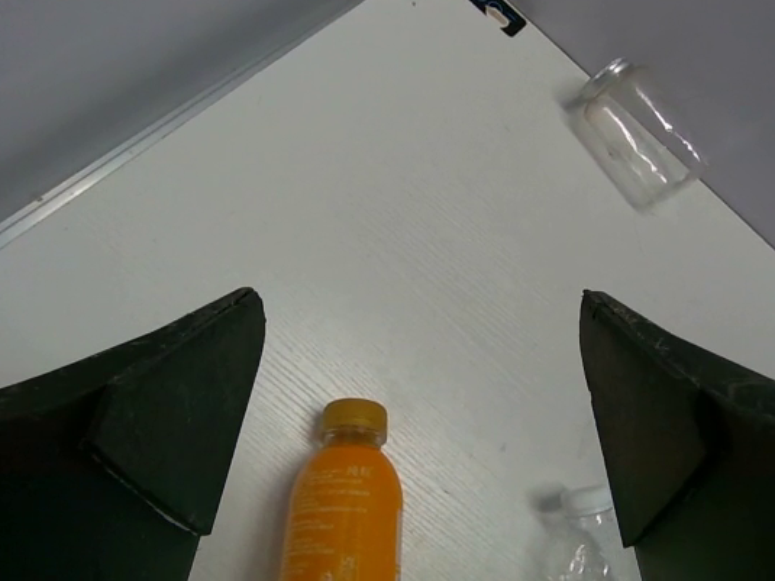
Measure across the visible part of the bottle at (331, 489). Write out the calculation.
Real span: about 5.8 cm
Opposite edges: (293, 488), (400, 492)
Apparent span = sqrt((400 - 293)^2 + (492 - 488)^2) = 107 px
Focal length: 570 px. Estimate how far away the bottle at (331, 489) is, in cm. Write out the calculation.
Depth = focal length * real span / apparent span = 570 * 5.8 / 107 = 30.9 cm
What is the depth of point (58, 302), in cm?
33.1
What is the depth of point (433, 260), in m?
0.43
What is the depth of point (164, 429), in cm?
9.6
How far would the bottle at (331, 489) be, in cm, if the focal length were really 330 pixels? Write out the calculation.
Depth = focal length * real span / apparent span = 330 * 5.8 / 107 = 17.9 cm
